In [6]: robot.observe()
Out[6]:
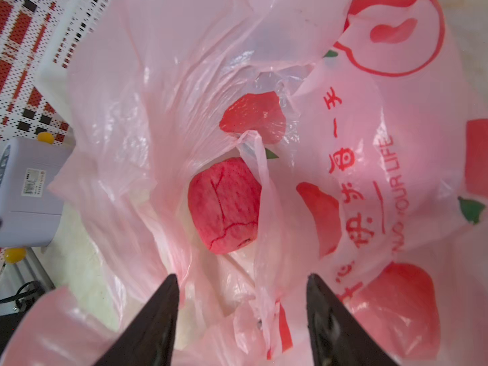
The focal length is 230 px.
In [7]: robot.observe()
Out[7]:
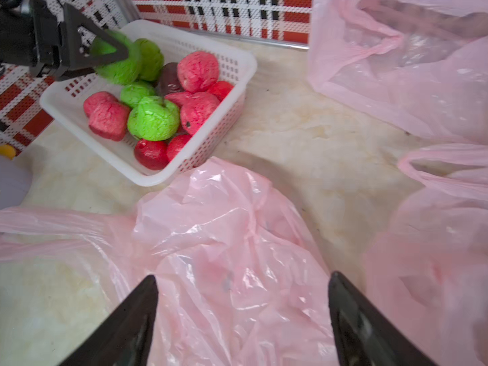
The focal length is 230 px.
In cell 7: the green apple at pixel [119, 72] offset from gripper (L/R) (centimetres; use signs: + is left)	20.0
